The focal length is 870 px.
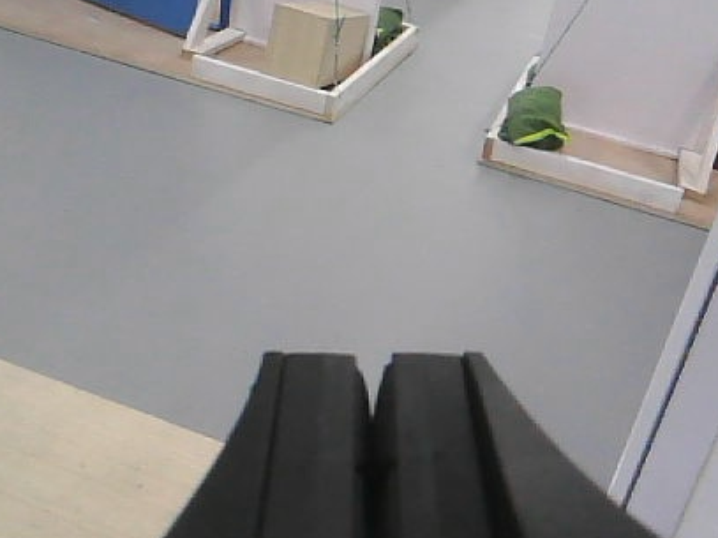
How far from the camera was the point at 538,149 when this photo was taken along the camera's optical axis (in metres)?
2.774

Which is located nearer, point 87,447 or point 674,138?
point 87,447

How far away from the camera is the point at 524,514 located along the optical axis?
0.079 meters

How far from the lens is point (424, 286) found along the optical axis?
6.802ft

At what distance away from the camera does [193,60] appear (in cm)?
298.6

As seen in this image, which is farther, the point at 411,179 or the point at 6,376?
the point at 411,179

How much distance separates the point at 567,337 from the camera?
1.992 m

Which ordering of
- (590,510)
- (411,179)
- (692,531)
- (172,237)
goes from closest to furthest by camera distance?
(590,510), (692,531), (172,237), (411,179)

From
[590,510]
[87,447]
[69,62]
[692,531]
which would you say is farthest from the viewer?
[69,62]

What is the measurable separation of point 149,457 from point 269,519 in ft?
4.672

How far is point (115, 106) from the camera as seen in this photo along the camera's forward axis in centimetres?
267.2

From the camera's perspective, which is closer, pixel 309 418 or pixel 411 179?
pixel 309 418

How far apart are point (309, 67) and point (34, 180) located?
108.0cm

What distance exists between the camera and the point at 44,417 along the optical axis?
1479 millimetres

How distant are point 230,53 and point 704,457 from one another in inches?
116.87

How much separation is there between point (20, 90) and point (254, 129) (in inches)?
28.37

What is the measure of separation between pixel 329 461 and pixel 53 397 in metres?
1.535

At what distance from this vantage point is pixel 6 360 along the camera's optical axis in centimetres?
159.9

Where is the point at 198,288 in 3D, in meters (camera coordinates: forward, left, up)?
(1.897, 0.343, -0.040)

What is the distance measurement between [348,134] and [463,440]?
274.5cm

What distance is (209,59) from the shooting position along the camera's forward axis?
9.729ft

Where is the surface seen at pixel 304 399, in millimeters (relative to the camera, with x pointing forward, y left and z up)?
(98, 6, -14)

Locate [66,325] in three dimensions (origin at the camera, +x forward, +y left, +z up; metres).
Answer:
(1.716, 0.561, -0.106)
